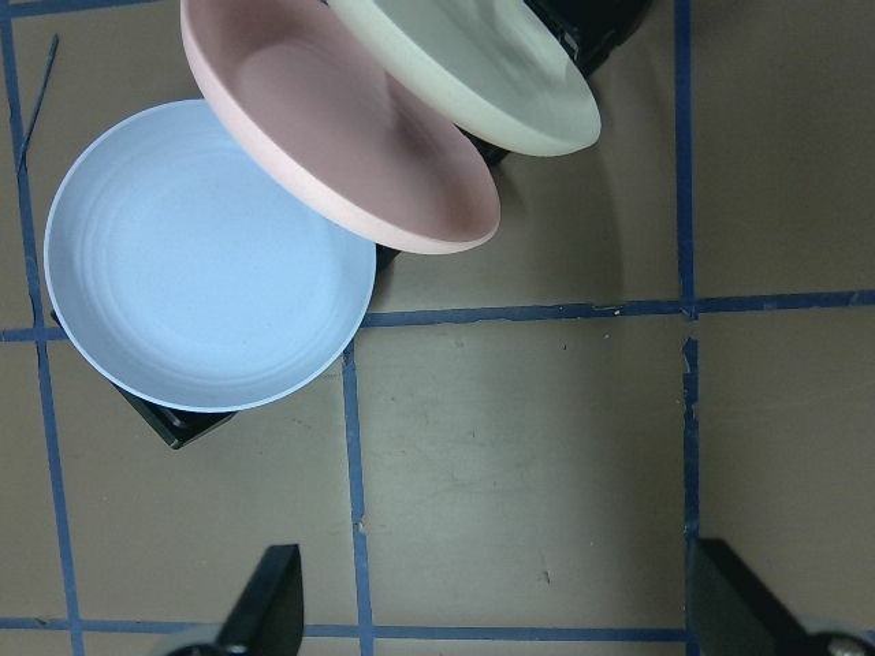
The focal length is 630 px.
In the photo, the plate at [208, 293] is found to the left of the gripper.
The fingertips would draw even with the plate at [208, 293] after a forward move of 29.0 cm.
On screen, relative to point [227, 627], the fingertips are higher.
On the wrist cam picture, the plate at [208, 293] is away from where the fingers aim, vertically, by 5.1 cm up.
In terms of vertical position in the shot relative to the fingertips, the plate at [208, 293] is further up.
